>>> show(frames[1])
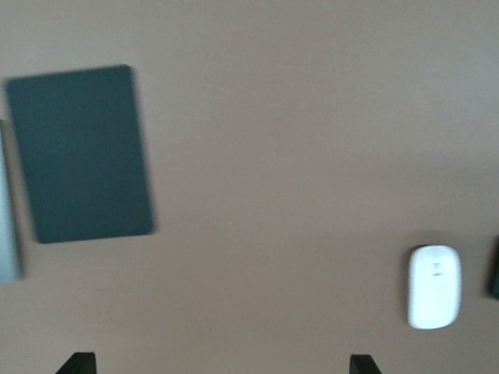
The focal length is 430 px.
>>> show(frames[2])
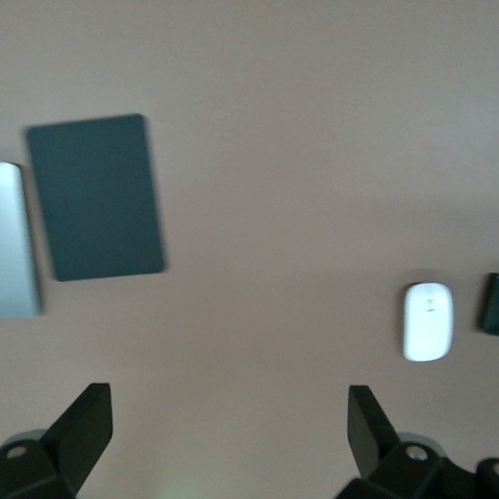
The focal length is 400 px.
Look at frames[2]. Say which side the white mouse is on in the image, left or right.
right
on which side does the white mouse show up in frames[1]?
right
